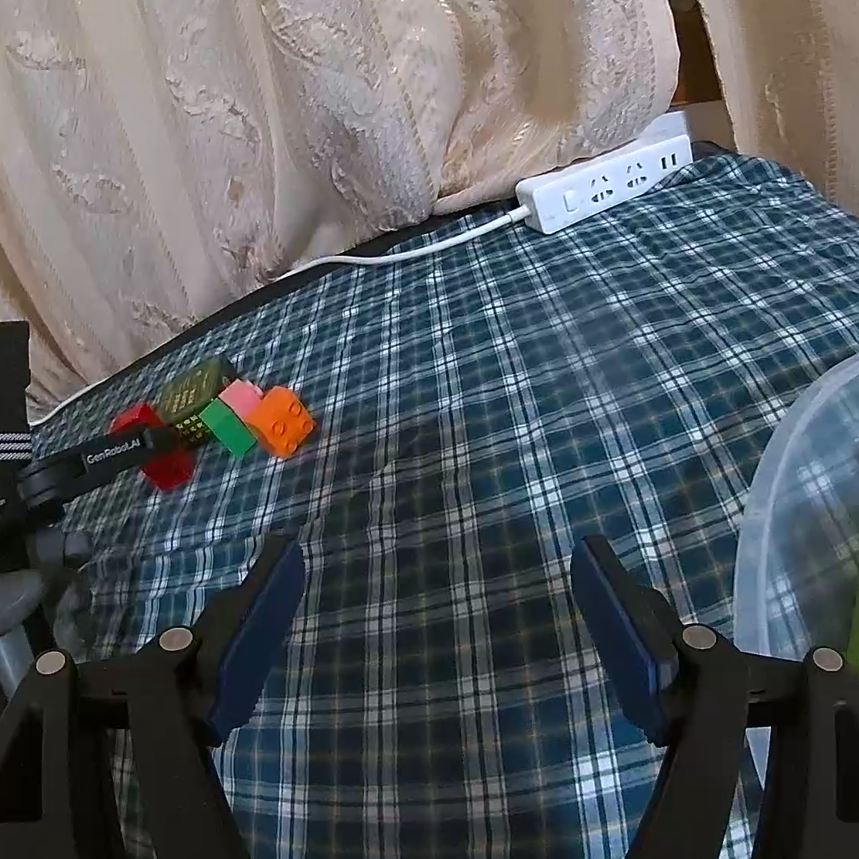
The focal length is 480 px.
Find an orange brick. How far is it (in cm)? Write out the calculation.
Location: (281, 421)
Endpoints: (260, 402), (301, 442)
Size in pixels = sqrt((301 - 260)**2 + (442 - 402)**2) = 57 px
Real size ~ 3.5 cm
Distance = focal length * real size / size in pixels = 480 * 3.5 / 57 = 29.5 cm
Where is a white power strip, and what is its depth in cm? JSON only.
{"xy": [560, 199], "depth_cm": 35.6}
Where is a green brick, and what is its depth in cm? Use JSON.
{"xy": [220, 418], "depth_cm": 29.0}
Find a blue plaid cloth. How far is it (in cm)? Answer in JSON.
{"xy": [513, 393], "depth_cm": 25.3}
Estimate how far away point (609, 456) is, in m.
0.202
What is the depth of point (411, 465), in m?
0.243
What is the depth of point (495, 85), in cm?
38.6
